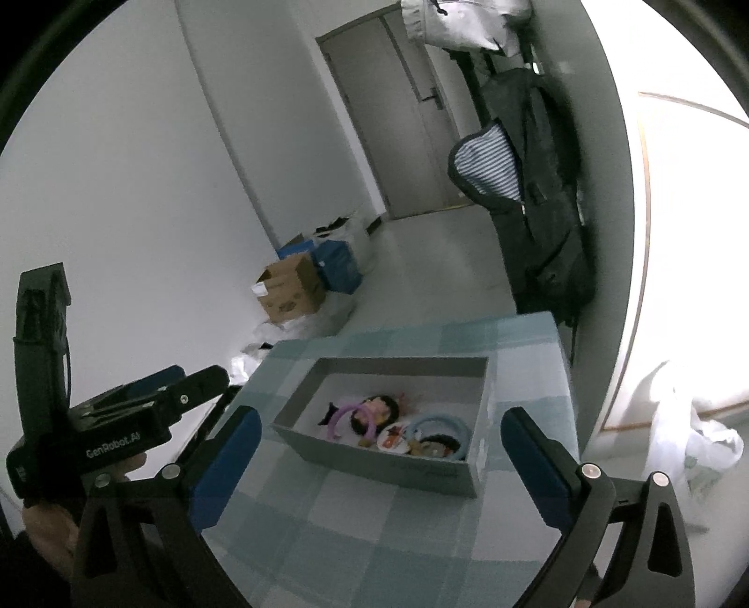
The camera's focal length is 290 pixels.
Grasp planning: width of the box located at x=290, y=290?
roughly 11.5 in
What distance separates the box located at x=290, y=290 from the camera?
roughly 46.6 in
